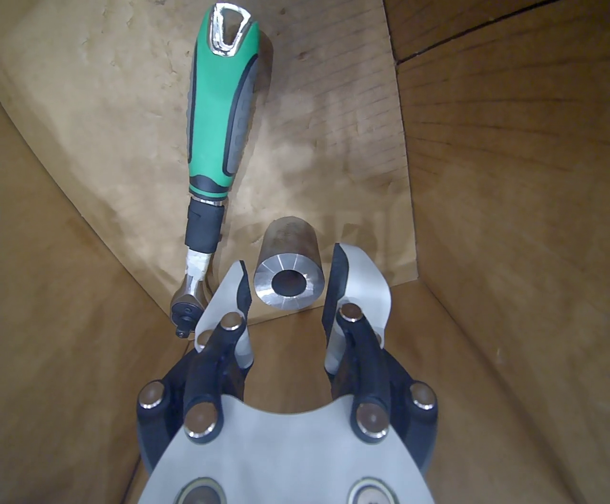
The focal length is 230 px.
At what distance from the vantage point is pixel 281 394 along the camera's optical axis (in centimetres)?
15.0

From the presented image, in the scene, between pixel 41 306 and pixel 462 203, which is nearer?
pixel 462 203

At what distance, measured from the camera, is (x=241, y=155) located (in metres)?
0.14

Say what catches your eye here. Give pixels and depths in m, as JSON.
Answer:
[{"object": "green-handled ratchet wrench", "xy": [218, 119], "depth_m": 0.108}, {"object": "box floor", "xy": [333, 142], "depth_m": 0.134}, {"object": "short hollow metal cylinder", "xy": [288, 280], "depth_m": 0.130}]

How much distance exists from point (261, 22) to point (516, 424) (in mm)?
223

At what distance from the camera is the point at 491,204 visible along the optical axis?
7.9 cm

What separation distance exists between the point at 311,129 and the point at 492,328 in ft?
0.45

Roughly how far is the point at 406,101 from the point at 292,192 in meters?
0.08

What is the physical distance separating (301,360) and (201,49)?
7.23 inches

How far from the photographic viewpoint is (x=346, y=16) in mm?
104

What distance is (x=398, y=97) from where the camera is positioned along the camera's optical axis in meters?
0.12

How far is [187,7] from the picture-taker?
10.1 cm

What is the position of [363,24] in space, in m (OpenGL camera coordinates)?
(0.034, 0.114, -0.105)

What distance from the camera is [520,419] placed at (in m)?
0.10

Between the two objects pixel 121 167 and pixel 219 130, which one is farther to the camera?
pixel 121 167

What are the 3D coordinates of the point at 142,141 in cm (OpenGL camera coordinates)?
(-9.1, 6.7, -13.3)

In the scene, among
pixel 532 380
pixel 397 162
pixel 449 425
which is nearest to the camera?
pixel 532 380

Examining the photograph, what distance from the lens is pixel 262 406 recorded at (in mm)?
148
